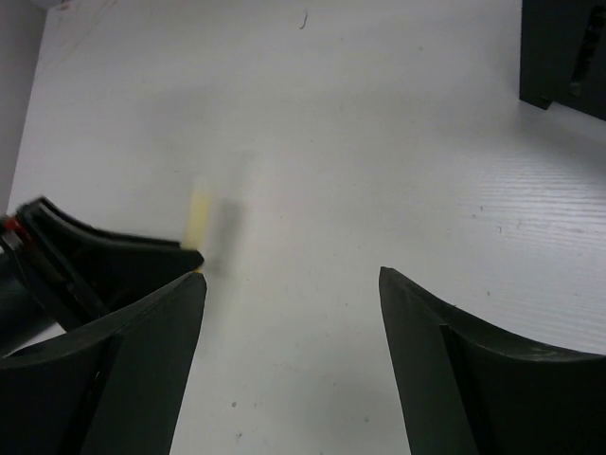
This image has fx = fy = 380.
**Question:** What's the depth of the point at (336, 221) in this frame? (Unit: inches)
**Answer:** About 12.4 inches.

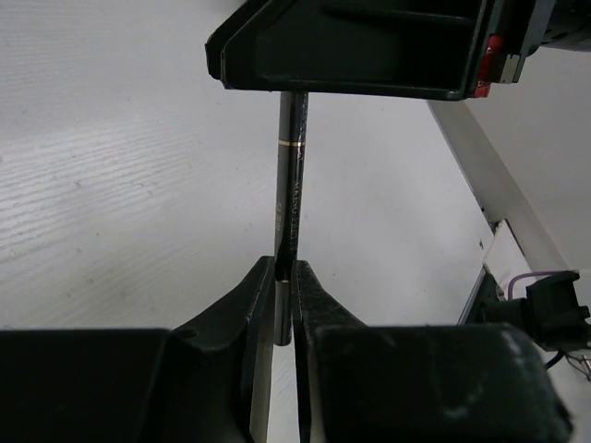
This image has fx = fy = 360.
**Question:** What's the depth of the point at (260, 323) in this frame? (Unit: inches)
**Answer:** About 4.1 inches.

